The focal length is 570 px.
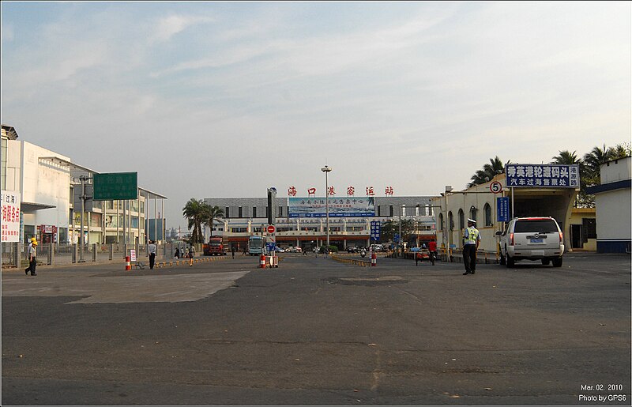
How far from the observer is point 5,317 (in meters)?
10.8

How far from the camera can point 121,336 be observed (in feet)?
28.0

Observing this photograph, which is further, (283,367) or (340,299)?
(340,299)

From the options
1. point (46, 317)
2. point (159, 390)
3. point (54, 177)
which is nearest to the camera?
point (159, 390)

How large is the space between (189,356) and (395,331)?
3.12 meters

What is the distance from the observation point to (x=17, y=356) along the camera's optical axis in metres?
7.23

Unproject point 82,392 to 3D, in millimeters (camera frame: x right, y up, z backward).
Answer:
(-2312, -1870, -5609)

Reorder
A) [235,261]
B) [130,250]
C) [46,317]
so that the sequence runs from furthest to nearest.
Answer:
1. [235,261]
2. [130,250]
3. [46,317]

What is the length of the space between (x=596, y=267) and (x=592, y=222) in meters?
34.7

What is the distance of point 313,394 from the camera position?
5.52m

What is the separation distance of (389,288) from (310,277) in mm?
5253

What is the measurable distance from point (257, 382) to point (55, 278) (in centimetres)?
1961

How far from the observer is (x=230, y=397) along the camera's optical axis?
17.7ft

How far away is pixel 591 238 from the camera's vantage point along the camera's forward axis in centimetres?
5144

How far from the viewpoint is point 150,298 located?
13750 mm

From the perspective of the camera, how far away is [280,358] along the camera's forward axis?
7.00 metres

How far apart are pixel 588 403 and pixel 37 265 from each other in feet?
122

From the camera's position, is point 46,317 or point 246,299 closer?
point 46,317

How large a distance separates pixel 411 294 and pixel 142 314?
589 centimetres

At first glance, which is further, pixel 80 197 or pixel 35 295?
pixel 80 197

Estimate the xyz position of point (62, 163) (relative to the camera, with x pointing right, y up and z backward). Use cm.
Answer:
(-2657, 423, -5944)

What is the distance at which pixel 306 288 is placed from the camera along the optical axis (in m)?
15.2

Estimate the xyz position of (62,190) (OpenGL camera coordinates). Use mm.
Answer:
(-26958, 1342, -60125)
